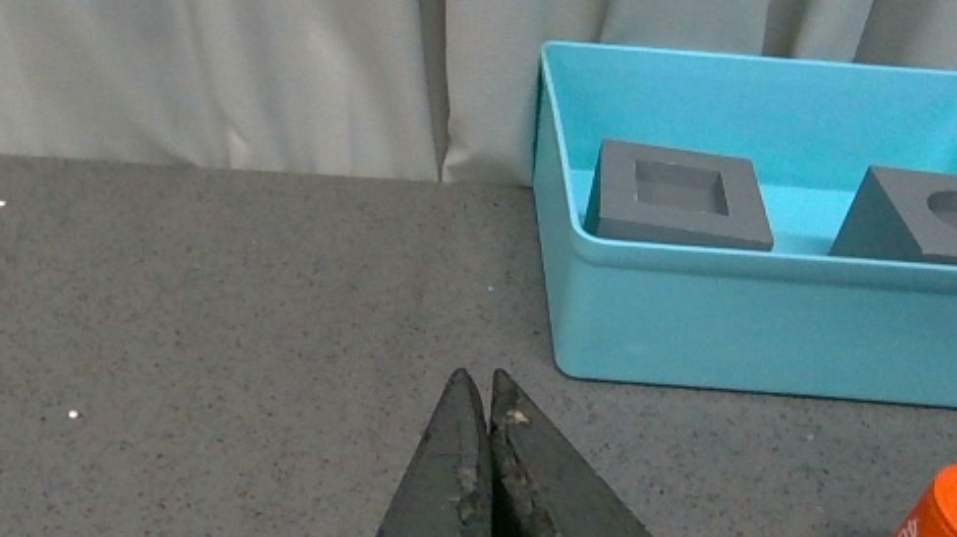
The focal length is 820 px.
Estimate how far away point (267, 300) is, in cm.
50.1
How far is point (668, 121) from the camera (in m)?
0.592
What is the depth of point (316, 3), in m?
0.548
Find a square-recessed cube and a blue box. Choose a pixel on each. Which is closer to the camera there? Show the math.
Square-recessed cube: at (664, 196), depth ≈ 46.6 cm
Blue box: at (782, 320), depth ≈ 40.7 cm
Compare the depths: 40.7 < 46.6
Answer: blue box
